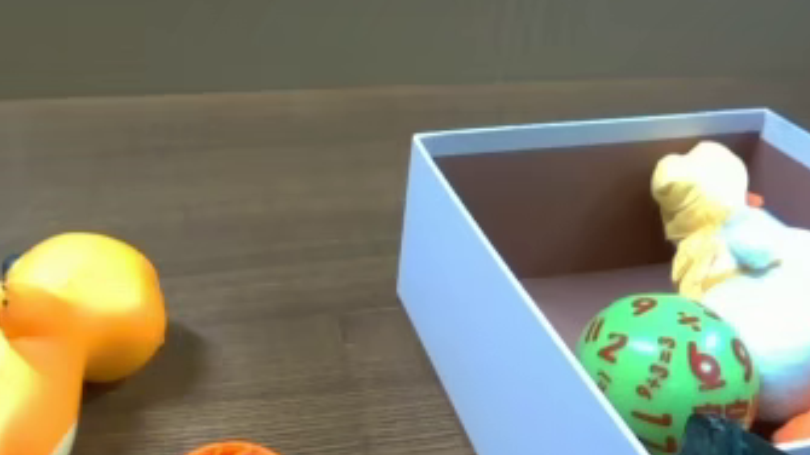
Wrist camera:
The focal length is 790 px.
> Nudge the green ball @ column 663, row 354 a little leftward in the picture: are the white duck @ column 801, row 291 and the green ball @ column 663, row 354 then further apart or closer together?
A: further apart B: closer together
A: further apart
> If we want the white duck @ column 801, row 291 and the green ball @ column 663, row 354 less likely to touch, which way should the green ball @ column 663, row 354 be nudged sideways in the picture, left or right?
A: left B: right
A: left
